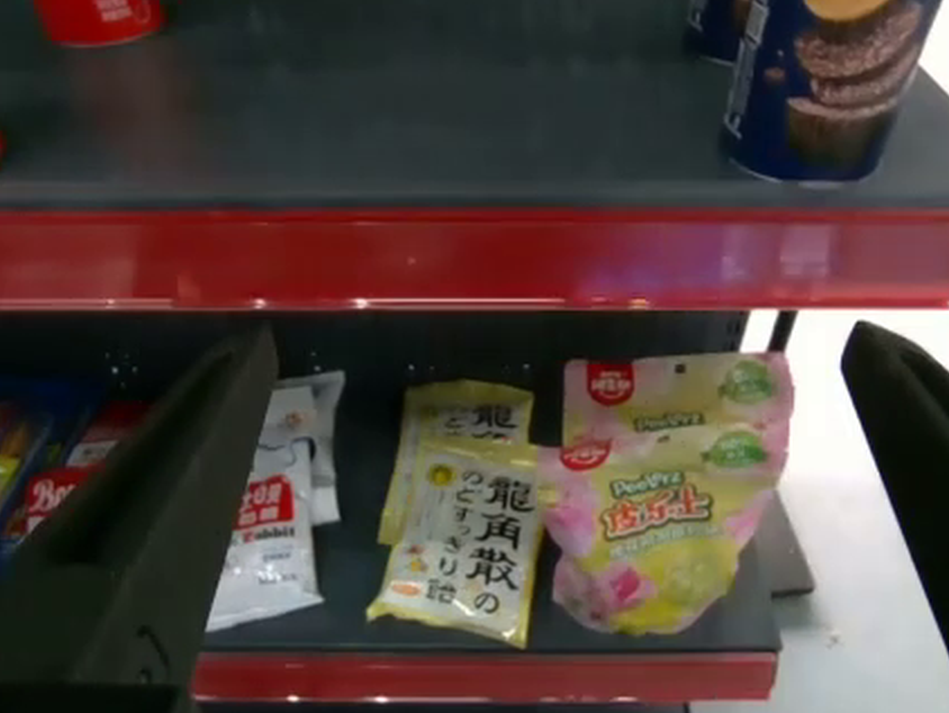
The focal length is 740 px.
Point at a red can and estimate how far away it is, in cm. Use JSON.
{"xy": [100, 5], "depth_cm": 40.7}
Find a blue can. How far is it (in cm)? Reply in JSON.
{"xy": [718, 21], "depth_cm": 37.5}
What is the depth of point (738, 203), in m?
0.285
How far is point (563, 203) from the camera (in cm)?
28.7
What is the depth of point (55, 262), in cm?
29.8
